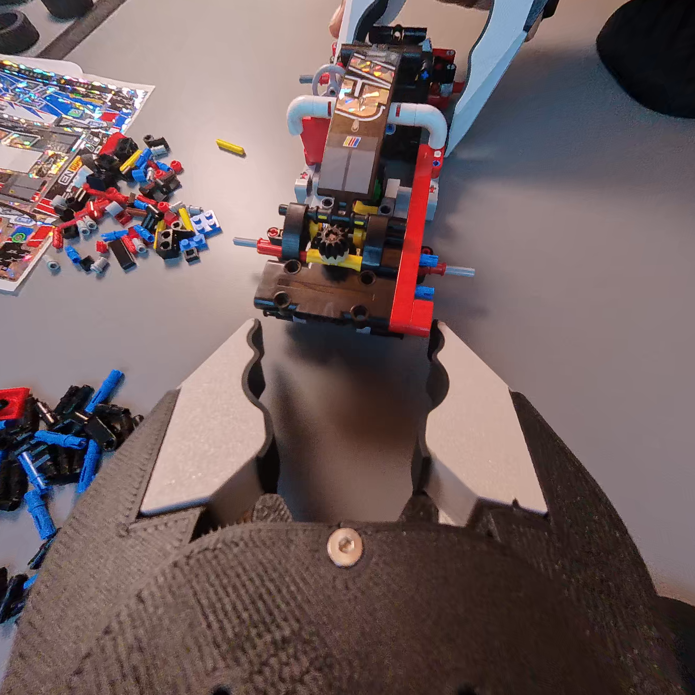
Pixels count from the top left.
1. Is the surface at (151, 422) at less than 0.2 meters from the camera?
Yes.
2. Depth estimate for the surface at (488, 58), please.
0.16 meters.
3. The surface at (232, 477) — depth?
0.06 meters.
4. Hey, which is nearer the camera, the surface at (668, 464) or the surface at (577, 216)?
The surface at (668, 464).
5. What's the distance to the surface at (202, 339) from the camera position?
0.17 meters.
